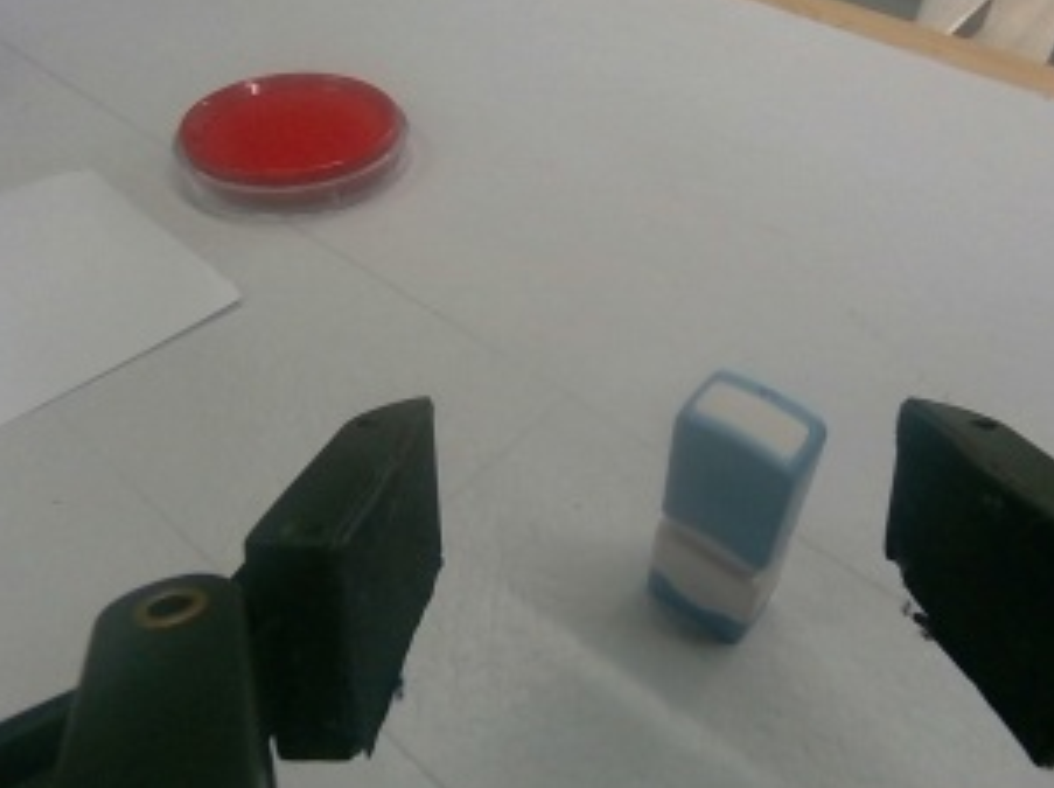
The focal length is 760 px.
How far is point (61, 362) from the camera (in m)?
0.207
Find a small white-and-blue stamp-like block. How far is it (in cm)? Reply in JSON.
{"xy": [744, 436], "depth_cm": 12.6}
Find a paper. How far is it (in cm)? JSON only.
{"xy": [29, 288], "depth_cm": 22.6}
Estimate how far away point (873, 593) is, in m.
0.174
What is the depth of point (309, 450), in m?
0.192
